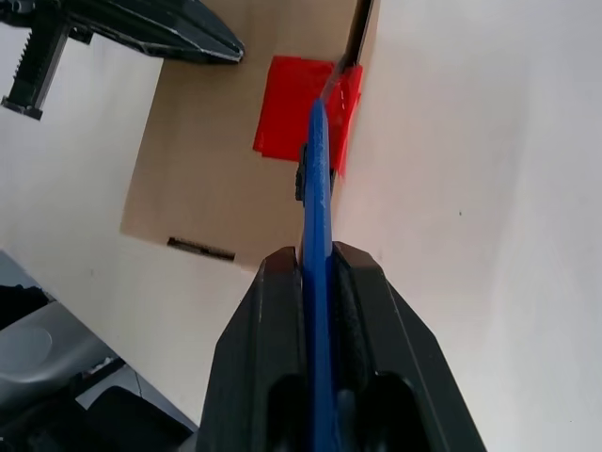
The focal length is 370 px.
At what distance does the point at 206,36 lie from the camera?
0.141 metres

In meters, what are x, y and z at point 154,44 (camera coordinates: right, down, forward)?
(-0.054, -0.070, 0.142)

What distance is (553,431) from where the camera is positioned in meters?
0.173

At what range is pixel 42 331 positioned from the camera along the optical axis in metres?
0.368

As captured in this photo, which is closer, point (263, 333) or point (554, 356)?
point (263, 333)

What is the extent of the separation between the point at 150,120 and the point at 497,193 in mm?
171

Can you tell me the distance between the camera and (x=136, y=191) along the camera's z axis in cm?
15.8

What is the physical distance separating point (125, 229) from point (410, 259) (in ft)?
0.458

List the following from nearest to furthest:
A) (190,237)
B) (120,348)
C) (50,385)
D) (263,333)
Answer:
(263,333) < (190,237) < (120,348) < (50,385)

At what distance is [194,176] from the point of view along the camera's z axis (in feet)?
0.503

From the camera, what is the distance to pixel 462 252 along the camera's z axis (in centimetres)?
18.9

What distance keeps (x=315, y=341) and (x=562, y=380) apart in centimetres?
17.4

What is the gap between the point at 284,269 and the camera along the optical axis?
7.4 centimetres

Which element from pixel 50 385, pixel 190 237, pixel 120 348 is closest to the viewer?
pixel 190 237

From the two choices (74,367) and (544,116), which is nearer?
(544,116)

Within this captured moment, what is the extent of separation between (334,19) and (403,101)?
0.233 feet

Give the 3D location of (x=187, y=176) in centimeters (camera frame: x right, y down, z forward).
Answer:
(-4.4, -2.0, 15.4)

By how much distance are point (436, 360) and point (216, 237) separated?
0.105 metres

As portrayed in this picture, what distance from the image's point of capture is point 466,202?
19.0 cm

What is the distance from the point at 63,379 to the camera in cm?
35.0

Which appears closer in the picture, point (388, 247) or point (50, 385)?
point (388, 247)

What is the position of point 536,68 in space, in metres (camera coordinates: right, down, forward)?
(0.124, -0.080, 0.187)

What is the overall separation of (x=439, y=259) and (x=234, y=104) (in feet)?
0.417
